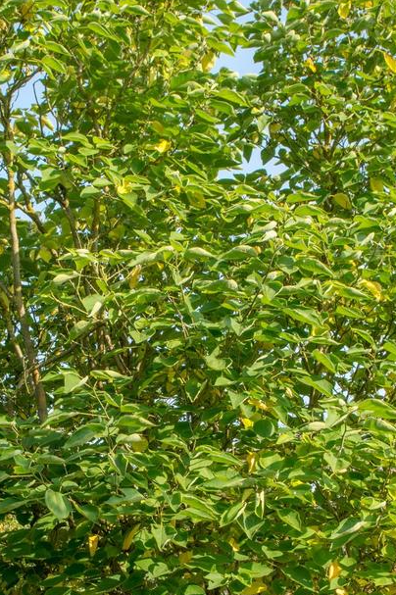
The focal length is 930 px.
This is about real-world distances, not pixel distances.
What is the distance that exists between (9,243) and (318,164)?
207 centimetres

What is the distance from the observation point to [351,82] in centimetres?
595

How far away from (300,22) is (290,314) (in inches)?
95.3

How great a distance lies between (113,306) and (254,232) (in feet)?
2.81

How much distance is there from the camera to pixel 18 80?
5759 mm

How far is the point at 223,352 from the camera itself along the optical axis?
4.70 meters

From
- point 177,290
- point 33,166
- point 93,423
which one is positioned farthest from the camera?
point 33,166

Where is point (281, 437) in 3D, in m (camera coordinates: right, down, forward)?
(0.36, 0.60, 3.93)

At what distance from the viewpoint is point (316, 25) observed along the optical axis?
6.03 metres

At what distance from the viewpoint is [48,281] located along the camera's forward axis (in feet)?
16.2

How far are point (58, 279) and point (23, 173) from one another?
6.24ft

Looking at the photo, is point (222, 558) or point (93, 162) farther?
point (93, 162)

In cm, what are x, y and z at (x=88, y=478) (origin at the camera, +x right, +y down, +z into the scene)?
(-49, 81, 406)

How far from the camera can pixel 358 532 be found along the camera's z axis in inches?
155

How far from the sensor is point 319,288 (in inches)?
170

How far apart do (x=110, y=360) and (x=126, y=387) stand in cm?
40

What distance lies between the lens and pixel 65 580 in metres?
4.13

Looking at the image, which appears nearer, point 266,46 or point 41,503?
point 41,503

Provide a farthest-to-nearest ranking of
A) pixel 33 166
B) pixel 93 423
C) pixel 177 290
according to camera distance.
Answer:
pixel 33 166, pixel 177 290, pixel 93 423

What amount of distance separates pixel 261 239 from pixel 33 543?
1.82 meters

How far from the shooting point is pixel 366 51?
6076 millimetres

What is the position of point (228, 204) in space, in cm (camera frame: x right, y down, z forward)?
(17, -52, 539)
